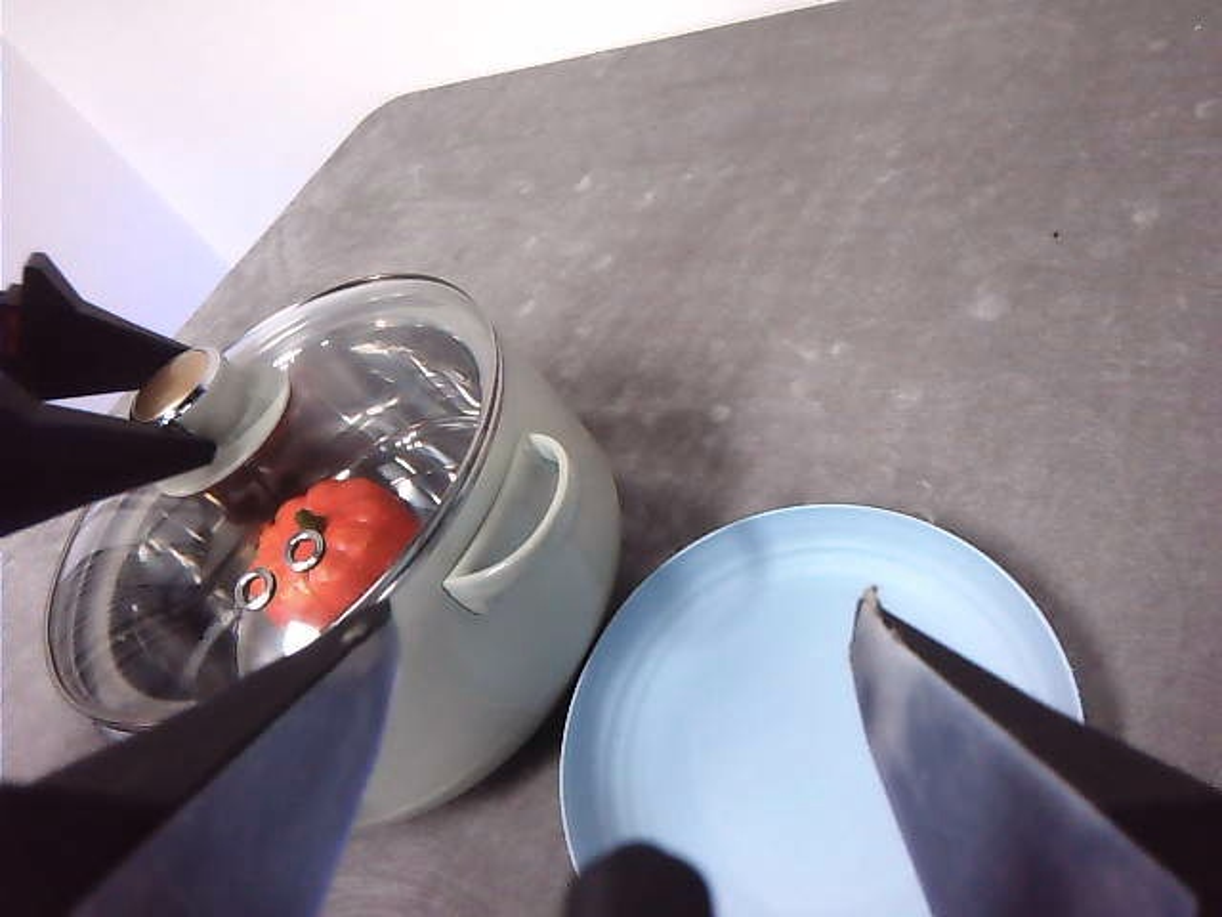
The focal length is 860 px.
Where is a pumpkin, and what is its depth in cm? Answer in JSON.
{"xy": [335, 537], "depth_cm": 38.3}
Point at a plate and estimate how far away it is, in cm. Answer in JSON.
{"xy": [802, 709], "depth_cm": 35.5}
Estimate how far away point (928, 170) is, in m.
0.52
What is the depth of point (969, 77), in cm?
55.7
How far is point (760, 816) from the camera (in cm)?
33.6
